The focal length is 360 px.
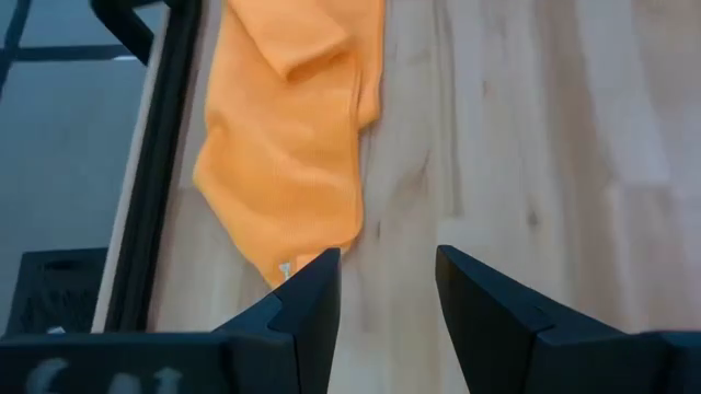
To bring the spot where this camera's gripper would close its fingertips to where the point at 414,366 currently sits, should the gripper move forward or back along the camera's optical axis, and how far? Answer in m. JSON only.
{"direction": "forward", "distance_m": 0.142}

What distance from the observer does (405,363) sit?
0.828ft

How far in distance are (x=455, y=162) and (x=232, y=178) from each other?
0.587 ft

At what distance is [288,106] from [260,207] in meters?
0.09

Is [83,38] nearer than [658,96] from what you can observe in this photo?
No

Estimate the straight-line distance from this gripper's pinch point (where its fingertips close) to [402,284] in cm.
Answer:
16.6

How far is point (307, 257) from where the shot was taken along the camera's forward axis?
0.26m

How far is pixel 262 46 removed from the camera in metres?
0.31

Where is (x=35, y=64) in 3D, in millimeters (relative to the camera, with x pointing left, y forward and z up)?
(1308, 1445, 563)

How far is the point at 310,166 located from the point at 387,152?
2.56 inches

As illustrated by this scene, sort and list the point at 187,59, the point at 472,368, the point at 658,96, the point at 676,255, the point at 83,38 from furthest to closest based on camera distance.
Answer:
the point at 83,38
the point at 187,59
the point at 658,96
the point at 676,255
the point at 472,368

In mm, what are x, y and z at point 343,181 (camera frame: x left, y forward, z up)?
(8, 282, 16)

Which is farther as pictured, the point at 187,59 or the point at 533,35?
the point at 187,59

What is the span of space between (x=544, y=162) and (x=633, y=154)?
0.07 m

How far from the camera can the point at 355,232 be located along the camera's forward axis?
0.882ft

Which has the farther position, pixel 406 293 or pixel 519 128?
pixel 519 128

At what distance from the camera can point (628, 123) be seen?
0.926 ft

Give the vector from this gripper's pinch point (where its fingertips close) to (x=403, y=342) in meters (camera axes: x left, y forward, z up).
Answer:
(-0.026, 0.147, -0.083)

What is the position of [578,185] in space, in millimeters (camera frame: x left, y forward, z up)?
(-175, 273, 12)

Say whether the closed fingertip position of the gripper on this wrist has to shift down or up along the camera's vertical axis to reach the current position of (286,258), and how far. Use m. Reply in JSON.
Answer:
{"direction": "down", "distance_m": 0.024}

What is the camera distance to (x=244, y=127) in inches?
11.22

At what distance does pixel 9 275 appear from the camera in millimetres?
1202

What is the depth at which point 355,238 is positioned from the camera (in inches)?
11.01

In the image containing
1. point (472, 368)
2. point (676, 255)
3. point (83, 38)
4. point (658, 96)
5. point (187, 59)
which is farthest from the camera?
point (83, 38)

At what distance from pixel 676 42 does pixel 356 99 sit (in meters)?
0.27

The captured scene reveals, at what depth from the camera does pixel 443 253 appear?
100 millimetres

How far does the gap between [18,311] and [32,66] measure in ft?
4.52
